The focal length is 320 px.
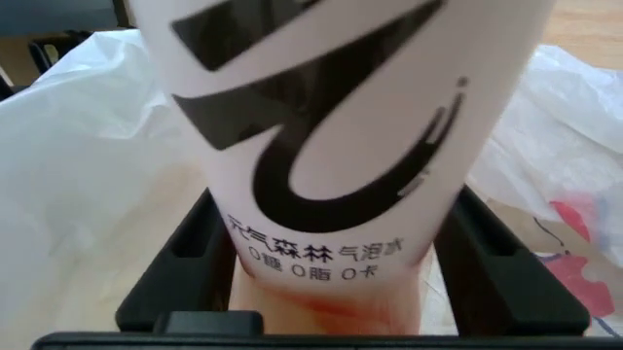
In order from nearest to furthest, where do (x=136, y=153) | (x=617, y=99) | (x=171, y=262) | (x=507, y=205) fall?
1. (x=171, y=262)
2. (x=136, y=153)
3. (x=617, y=99)
4. (x=507, y=205)

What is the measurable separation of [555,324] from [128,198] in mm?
124

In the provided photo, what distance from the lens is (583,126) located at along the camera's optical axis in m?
0.14

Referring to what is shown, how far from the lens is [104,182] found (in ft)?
0.33

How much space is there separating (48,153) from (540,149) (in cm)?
19.8

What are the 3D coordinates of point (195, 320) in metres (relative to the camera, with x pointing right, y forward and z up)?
(-0.022, 0.062, -0.028)

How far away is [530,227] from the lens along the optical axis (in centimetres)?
17.0

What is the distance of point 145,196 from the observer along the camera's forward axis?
0.12 m

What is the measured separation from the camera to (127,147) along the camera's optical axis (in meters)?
0.10

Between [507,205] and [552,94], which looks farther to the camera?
[507,205]

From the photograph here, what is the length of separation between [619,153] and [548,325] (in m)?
0.12

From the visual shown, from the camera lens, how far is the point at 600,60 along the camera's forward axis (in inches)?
10.78

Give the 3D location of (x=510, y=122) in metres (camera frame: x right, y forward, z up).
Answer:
(0.102, 0.160, 0.026)

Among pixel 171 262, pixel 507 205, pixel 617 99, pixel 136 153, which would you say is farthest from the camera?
pixel 507 205

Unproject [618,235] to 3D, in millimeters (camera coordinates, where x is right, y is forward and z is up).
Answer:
(139, 142, -27)

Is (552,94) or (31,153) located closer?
(31,153)

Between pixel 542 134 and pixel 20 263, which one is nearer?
pixel 20 263

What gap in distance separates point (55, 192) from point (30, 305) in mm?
32

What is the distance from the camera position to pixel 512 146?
0.529 feet

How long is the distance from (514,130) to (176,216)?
6.52 inches

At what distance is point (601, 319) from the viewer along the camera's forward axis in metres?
0.14

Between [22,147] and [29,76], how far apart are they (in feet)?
1.95

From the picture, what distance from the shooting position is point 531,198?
0.16m
